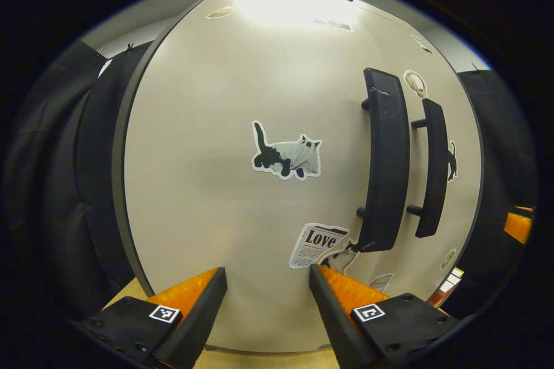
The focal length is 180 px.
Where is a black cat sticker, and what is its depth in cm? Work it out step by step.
Position in the image: (288, 158)
Opposite edges: (255, 146), (320, 164)
Size in pixels = sqrt((320 - 255)^2 + (164 - 146)^2) = 67 px
Actual size ≈ 5.2 cm
Distance from the camera = focal length * actual size / size in pixels = 180 * 5.2 / 67 = 14.0 cm
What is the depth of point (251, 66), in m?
0.120
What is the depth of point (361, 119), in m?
0.128
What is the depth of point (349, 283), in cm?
10.3
